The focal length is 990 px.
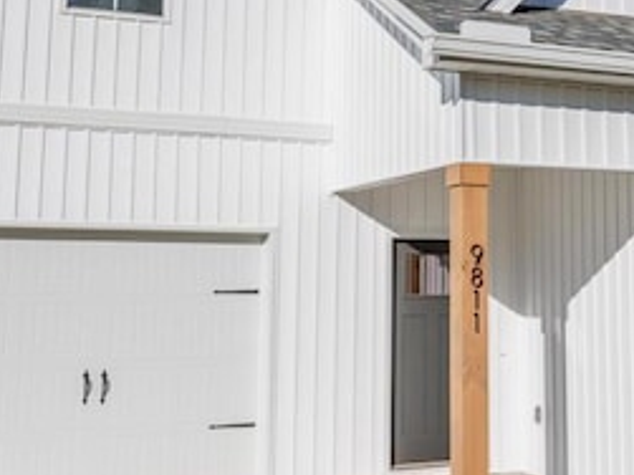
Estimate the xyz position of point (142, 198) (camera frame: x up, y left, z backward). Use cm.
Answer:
(38, 158, -956)

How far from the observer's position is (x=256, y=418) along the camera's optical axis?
32.5 feet

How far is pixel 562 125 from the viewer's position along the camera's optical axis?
7408 millimetres

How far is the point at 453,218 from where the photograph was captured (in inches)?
290

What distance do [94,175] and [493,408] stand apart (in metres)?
4.64

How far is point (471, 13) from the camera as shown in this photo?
7564 millimetres

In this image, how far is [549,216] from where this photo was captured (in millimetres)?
9906

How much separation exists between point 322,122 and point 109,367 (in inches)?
118

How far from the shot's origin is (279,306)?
9848 mm

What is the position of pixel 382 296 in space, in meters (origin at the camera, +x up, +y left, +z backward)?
(-0.59, -0.68, -10.11)

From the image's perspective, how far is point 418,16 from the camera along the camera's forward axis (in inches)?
284

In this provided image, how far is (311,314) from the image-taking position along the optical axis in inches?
391

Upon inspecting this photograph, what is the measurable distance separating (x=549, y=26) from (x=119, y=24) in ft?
13.5

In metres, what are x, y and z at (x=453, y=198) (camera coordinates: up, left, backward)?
(0.29, -1.02, -7.34)

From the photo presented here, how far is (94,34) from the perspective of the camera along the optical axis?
9439 mm
